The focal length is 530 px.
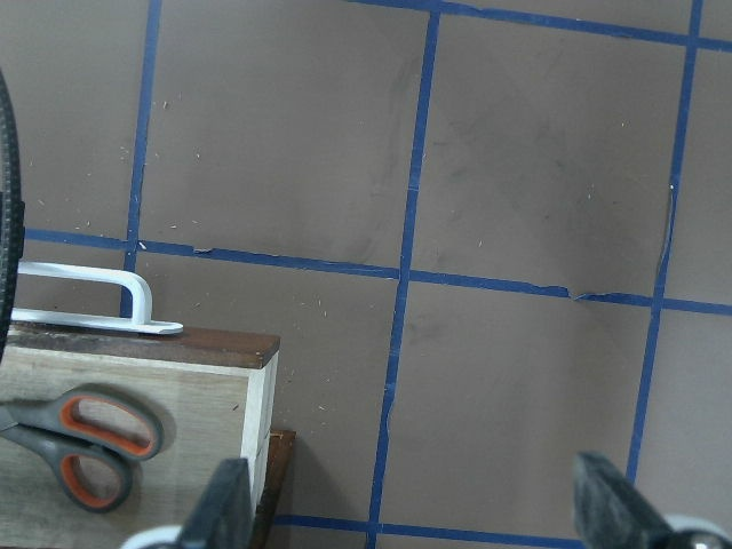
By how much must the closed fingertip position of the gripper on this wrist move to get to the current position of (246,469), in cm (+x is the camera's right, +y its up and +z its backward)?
(-4.5, 0.6, 1.8)

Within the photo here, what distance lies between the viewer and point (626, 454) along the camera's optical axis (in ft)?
1.643

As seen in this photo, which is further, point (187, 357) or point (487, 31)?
point (487, 31)

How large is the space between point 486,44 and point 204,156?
0.269 m

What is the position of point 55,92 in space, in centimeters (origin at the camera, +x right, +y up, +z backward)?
(-27.1, 16.0, -46.0)

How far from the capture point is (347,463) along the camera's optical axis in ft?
1.611

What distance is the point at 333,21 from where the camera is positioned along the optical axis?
0.464 meters

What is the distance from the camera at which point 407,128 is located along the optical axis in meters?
0.473

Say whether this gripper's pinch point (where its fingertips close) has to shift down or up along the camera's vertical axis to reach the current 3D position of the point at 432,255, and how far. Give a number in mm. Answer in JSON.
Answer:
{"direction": "up", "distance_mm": 77}

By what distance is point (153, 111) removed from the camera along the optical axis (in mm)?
464

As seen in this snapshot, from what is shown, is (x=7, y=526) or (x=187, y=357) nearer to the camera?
(x=187, y=357)

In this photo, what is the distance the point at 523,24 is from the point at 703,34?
16.6 centimetres

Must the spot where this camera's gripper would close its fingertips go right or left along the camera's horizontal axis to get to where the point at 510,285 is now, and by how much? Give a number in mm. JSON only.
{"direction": "right", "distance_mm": 119}

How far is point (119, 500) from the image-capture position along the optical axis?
0.356 metres

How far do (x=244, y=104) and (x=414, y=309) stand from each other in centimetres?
23.7

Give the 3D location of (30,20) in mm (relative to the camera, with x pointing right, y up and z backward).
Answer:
(-291, 221, -455)

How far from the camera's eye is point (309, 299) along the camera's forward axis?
0.480 m

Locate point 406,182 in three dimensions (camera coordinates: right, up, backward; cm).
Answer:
(3.5, 8.4, -47.6)

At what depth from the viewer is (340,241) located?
47.8cm

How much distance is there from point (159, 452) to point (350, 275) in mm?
212

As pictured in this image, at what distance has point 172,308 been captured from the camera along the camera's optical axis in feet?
1.563

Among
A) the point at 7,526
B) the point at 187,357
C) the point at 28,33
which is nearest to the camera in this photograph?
the point at 187,357

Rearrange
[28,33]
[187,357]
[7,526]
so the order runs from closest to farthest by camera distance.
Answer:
[187,357]
[7,526]
[28,33]

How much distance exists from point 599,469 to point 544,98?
1.358ft

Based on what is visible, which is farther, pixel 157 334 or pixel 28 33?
pixel 28 33

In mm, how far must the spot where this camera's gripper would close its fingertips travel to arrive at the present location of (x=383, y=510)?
372

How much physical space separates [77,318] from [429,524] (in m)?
0.355
